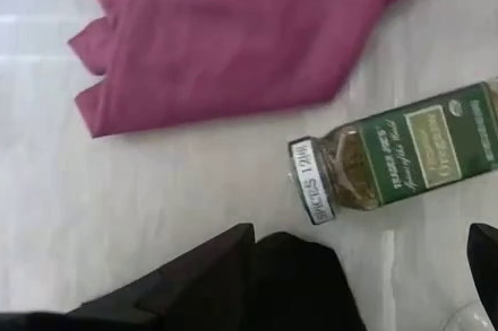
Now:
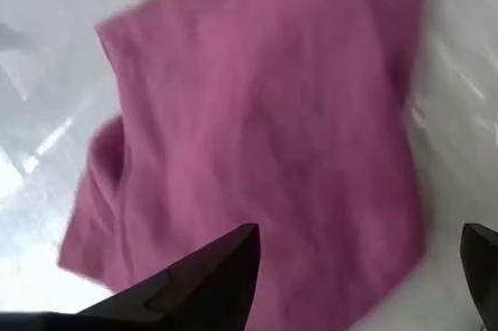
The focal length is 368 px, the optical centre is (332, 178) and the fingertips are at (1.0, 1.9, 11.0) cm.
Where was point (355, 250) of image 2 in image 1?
[299, 61]
